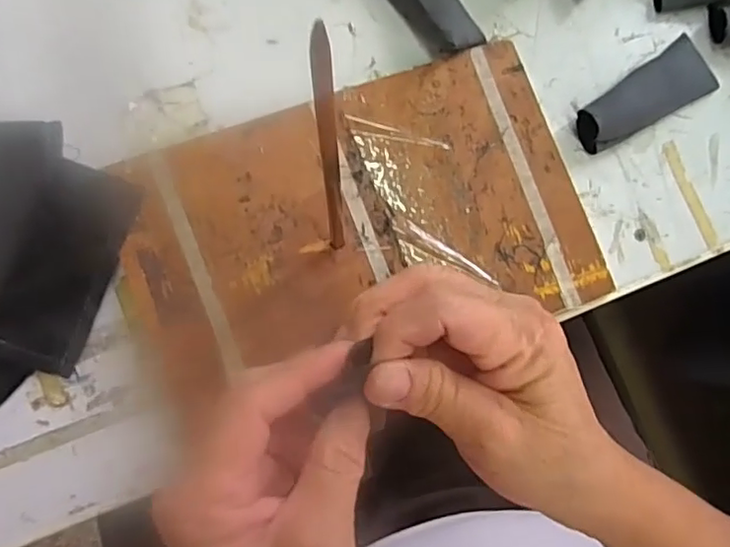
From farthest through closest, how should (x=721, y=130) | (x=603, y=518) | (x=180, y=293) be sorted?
1. (x=721, y=130)
2. (x=180, y=293)
3. (x=603, y=518)

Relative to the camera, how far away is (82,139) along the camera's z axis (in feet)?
1.191

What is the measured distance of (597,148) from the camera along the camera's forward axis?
1.237 ft

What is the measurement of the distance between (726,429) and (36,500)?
884 millimetres

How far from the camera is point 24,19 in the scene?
0.374 metres

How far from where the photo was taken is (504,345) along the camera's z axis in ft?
0.661

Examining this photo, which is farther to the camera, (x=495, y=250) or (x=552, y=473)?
(x=495, y=250)

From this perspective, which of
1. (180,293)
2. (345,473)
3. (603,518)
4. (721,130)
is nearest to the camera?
(345,473)

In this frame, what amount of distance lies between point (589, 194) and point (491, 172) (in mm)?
71

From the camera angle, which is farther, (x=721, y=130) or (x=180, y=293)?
(x=721, y=130)

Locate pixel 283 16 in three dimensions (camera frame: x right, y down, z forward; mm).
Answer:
(-52, -166, 381)

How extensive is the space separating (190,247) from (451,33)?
0.203m

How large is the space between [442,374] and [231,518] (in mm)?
83

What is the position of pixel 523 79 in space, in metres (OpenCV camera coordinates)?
(0.103, -0.126, 0.377)

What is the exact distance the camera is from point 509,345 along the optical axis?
7.94 inches

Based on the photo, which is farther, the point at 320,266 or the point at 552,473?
the point at 320,266

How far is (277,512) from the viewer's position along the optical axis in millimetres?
196

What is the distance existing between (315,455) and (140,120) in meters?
0.256

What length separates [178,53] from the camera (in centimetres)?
37.8

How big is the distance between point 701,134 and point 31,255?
43.3 centimetres

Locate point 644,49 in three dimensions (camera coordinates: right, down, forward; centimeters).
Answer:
(19.4, -15.5, 39.8)

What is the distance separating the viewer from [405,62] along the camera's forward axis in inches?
15.13

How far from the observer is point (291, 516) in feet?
0.629
